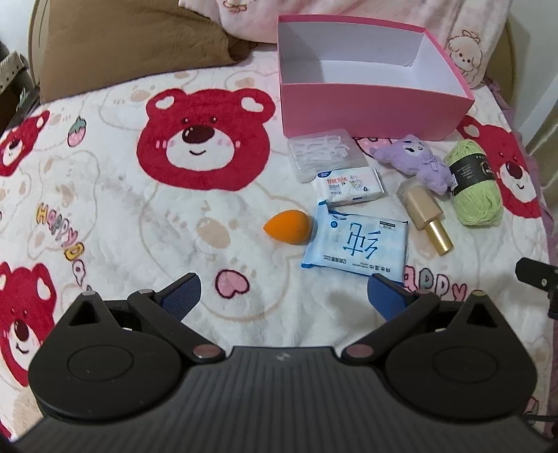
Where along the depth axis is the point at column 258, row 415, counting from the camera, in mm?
Approx. 40 millimeters
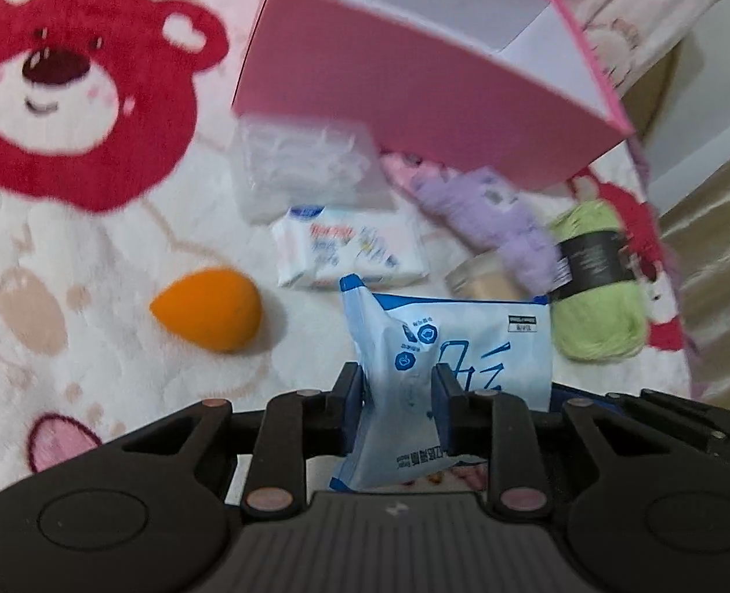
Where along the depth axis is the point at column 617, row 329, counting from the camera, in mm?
Approx. 271 millimeters
